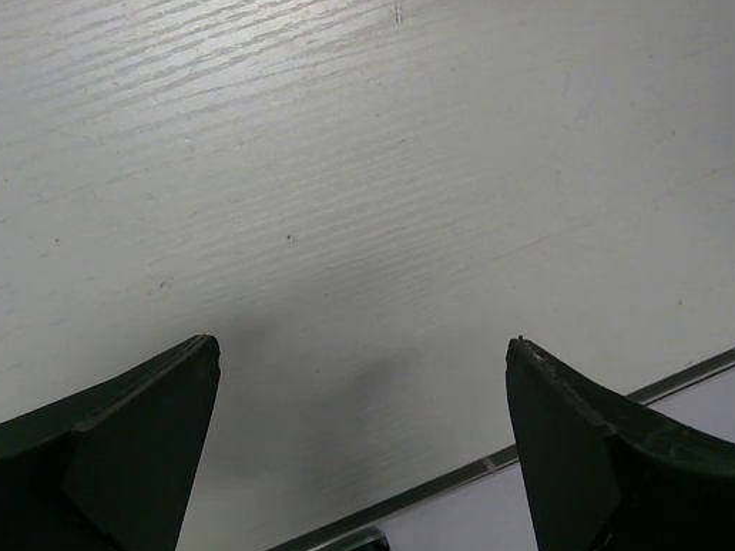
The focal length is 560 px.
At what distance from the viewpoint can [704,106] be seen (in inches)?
10.02

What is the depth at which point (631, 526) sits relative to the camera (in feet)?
0.24

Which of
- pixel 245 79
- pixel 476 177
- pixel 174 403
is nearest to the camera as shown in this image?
pixel 174 403

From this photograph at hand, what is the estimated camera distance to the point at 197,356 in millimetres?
133

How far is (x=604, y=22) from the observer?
0.24m

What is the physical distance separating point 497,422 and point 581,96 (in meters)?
0.15

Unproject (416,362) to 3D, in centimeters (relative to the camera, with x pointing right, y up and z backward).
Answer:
(2.2, -4.0, -25.4)

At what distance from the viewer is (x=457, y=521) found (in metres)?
0.27

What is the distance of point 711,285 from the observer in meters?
0.28

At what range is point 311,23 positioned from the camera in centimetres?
21.7

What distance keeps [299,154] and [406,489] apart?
163 millimetres

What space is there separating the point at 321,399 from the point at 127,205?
114mm

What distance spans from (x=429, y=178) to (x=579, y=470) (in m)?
0.16

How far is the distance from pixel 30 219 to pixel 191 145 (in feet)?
0.22

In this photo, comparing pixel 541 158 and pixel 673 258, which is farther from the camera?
pixel 673 258

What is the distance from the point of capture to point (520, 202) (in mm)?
247

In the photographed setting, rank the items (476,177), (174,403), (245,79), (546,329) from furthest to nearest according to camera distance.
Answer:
1. (546,329)
2. (476,177)
3. (245,79)
4. (174,403)

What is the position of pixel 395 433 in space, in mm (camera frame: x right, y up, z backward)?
(13, -74, -259)

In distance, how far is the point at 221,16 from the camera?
0.692 ft

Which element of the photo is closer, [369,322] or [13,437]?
[13,437]

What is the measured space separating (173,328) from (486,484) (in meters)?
0.17

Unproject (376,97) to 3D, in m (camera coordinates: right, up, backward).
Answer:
(0.004, 0.072, -0.227)

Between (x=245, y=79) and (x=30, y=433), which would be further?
(x=245, y=79)
